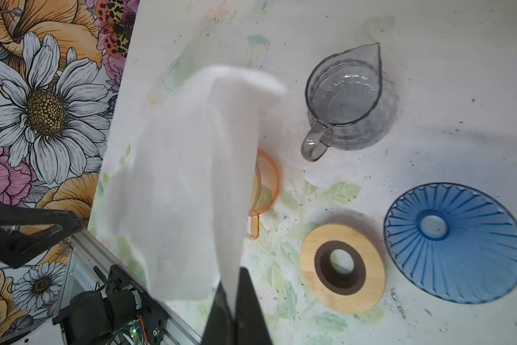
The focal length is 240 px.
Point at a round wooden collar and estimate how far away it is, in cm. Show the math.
Location: (351, 292)
Edges: (313, 293), (372, 244)
Size in pixels = √((372 − 313)² + (293 − 244)²) = 77 px
Actual size ≈ 9.7 cm
Distance from the camera = focal length × actual size ÷ size in pixels = 240 × 9.7 ÷ 77 = 30.2 cm
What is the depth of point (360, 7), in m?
0.34
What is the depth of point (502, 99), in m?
0.26
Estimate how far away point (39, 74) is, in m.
0.56
